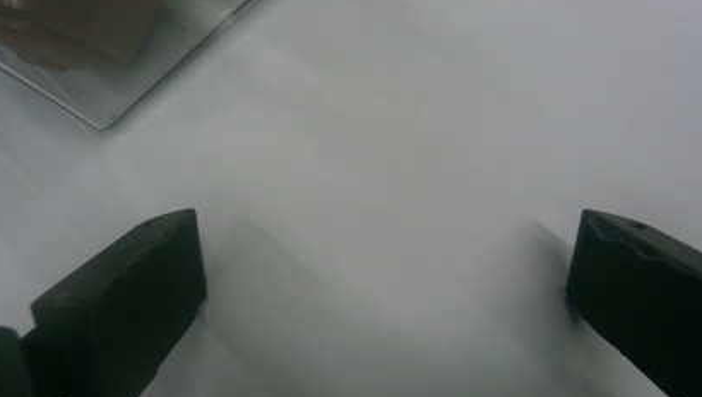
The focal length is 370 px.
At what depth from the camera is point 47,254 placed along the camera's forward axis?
0.10m

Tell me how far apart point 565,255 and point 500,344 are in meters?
0.03

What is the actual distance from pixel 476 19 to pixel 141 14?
0.10m

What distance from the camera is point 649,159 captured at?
0.11 m

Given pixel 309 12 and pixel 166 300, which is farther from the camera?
pixel 309 12

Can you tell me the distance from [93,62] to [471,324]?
120 millimetres

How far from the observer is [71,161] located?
0.353 feet

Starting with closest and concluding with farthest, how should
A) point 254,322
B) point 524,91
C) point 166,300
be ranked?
1. point 166,300
2. point 254,322
3. point 524,91

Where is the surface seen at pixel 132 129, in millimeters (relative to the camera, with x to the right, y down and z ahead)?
(-65, -21, 111)

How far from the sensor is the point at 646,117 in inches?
4.42

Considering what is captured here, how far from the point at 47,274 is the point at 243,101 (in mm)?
71

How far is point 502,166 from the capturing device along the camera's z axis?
0.351ft

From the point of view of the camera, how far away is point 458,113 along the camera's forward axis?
0.369 feet

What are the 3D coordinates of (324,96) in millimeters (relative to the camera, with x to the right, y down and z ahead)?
(-8, -31, 114)

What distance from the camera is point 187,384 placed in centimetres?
8.9

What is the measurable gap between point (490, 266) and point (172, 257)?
0.252ft

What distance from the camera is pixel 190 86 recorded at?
0.12 metres

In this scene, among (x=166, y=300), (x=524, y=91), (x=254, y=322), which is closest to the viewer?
(x=166, y=300)

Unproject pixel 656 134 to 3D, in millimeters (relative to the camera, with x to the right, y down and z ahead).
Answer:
(92, -19, 110)

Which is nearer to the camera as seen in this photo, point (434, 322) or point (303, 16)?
point (434, 322)

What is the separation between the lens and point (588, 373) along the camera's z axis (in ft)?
0.29

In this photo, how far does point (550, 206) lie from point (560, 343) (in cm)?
3.6

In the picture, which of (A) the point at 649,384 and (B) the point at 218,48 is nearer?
(A) the point at 649,384
